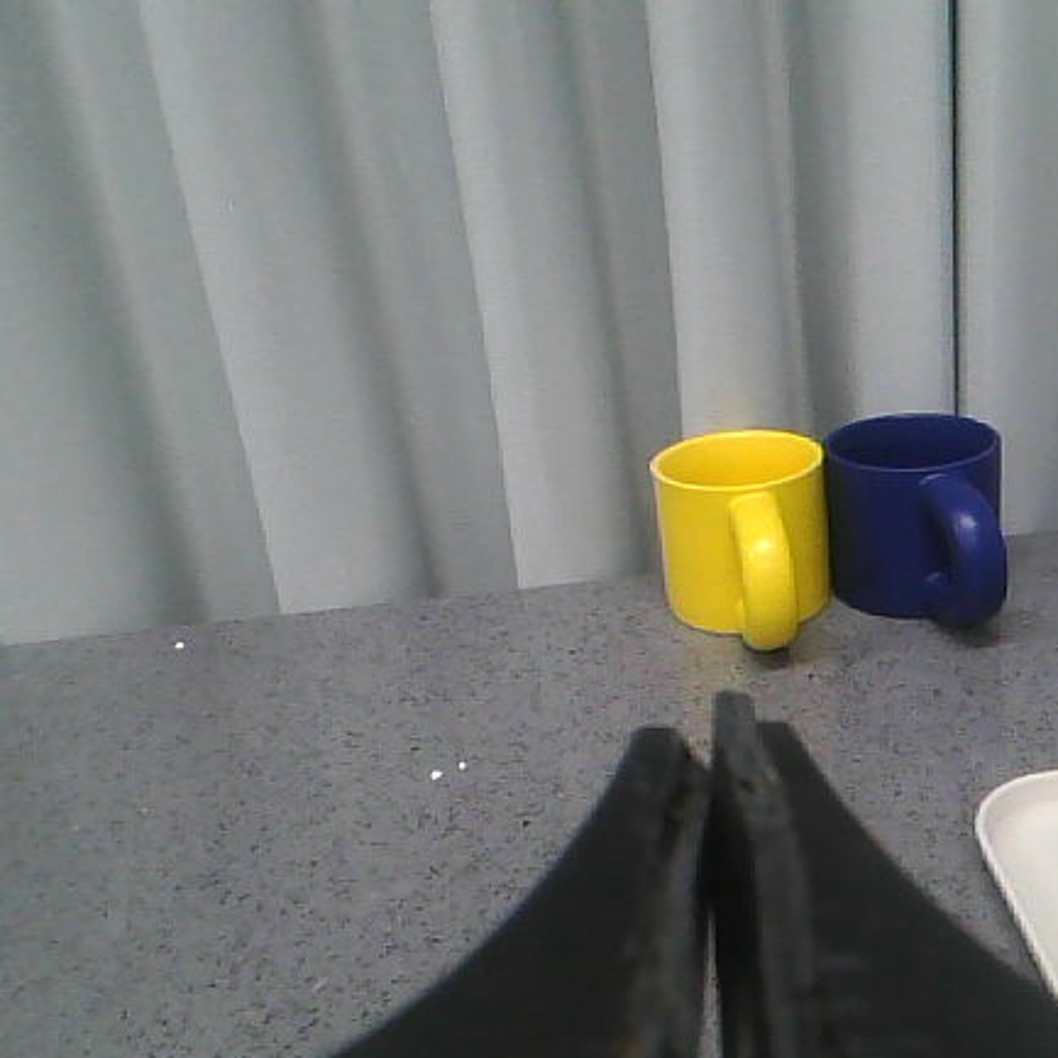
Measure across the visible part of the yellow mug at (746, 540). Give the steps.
Real size: about 8.2 cm
Edges: (662, 545), (823, 536)
Size in the image = sqrt((823 - 662)^2 + (545 - 536)^2) = 161 px
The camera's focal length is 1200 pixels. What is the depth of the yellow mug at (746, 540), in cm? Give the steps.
Distance = focal length * real size / size in the image = 1200 * 8.2 / 161 = 61.1 cm
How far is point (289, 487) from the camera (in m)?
0.66
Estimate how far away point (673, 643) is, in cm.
60.2
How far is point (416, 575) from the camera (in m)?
0.70
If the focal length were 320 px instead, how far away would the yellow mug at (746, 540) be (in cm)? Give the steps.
Distance = focal length * real size / size in the image = 320 * 8.2 / 161 = 16.3 cm
